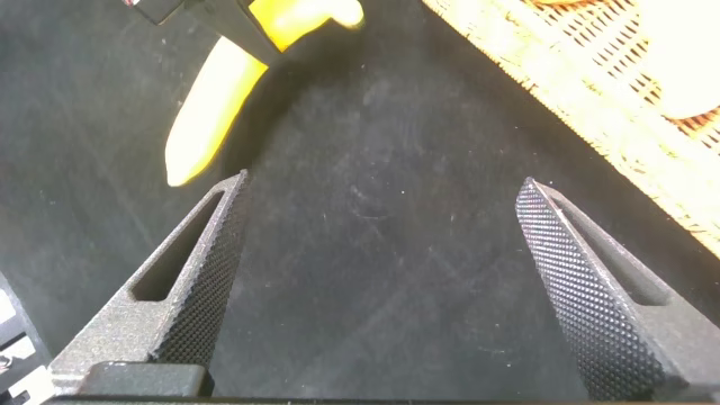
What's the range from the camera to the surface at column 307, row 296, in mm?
Close to 287 mm.
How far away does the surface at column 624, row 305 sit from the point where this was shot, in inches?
Maybe 3.2 in.
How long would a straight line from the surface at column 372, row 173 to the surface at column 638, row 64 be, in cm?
Somewhere around 19.8 cm.
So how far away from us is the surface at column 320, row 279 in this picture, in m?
Its depth is about 0.286 m.
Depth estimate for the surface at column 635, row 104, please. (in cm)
Around 18.8 cm.
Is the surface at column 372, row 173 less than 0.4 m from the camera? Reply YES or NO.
YES
